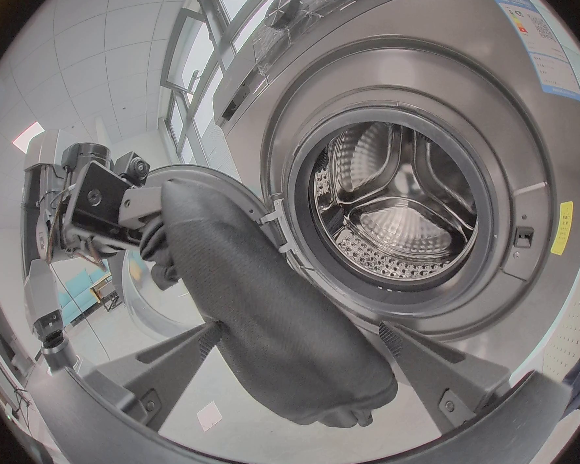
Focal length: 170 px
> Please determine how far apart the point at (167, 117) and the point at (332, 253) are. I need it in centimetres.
It comes to 442.6 cm.
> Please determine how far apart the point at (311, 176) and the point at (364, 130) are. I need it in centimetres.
It comes to 27.0 cm.
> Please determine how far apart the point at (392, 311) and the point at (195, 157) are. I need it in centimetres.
It comes to 297.0 cm.
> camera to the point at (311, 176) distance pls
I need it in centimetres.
Close to 31.7 cm.
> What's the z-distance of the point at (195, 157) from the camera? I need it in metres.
Roughly 2.338 m.
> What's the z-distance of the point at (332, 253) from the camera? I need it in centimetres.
Roughly 37.6 cm from the viewpoint.
